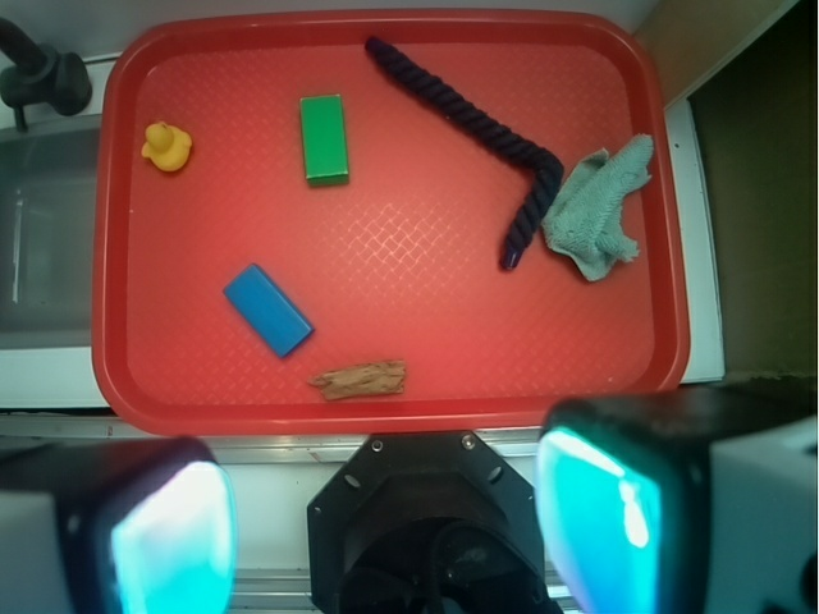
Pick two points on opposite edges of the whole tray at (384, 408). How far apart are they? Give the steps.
Real span ~ 41.1 cm
Edge pixels: (96, 227), (676, 216)
Apparent span = sqrt((676 - 96)**2 + (227 - 216)**2) = 580 px
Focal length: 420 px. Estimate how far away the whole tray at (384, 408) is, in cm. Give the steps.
Distance from the camera = focal length * real span / apparent span = 420 * 41.1 / 580 = 29.8 cm
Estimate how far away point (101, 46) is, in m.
0.307
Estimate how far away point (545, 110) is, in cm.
31.2
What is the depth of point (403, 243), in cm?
30.1
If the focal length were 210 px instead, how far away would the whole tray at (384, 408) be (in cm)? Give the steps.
Distance from the camera = focal length * real span / apparent span = 210 * 41.1 / 580 = 14.9 cm
